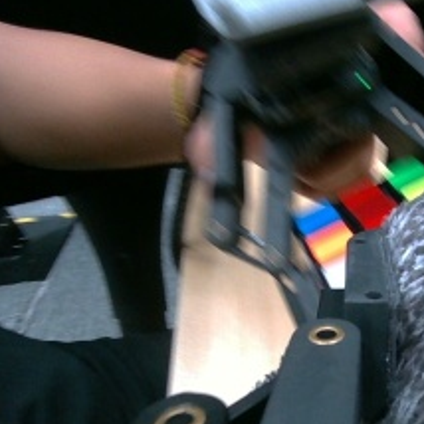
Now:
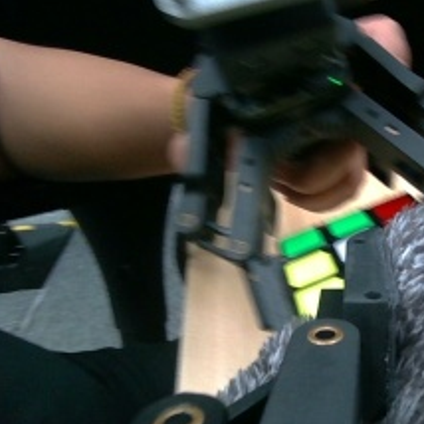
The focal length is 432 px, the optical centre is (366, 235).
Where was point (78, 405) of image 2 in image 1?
[75, 396]
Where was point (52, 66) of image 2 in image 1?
[42, 48]
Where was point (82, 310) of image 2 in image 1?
[85, 301]
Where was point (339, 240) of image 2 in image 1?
moved
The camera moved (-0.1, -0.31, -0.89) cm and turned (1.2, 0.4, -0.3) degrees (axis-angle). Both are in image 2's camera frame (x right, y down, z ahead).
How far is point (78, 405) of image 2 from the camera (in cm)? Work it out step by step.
Same point in image 1: (75, 396)
Lens distortion: small
Without the rotation = (75, 396) rotated by (-1.2, -0.4, 0.3) degrees = (67, 406)
Disparity in x = 67 - 78 = -11 px
Pixels from centre = 67 - 366 = -299 px
Depth = (focal length * move right - pixels from centre * move ahead) / disparity = (432 * (-0.1) - (-299) * (-0.89)) / (-11) = (-43.2 - 266.11) / (-11) = -309.31 / (-11) = 28.1 cm
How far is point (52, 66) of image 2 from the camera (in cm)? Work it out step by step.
Same point in image 1: (42, 48)
Lens distortion: too large to triangulate
Depth by eye: about 29.6 cm
